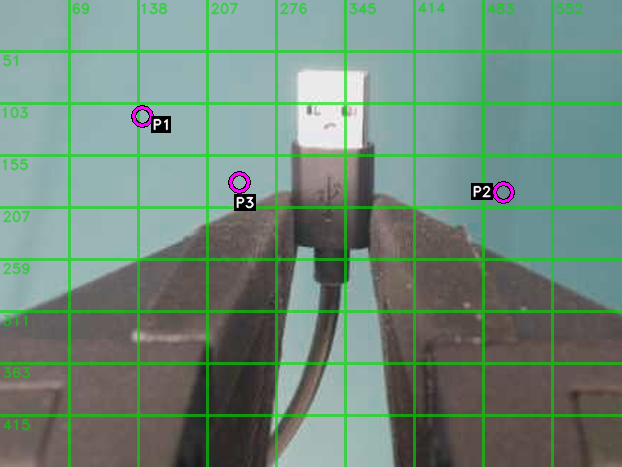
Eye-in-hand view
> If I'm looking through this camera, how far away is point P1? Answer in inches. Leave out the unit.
10.9
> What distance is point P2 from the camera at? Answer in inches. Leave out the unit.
12.4
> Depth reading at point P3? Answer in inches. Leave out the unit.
11.3
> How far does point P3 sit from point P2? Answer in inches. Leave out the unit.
3.5
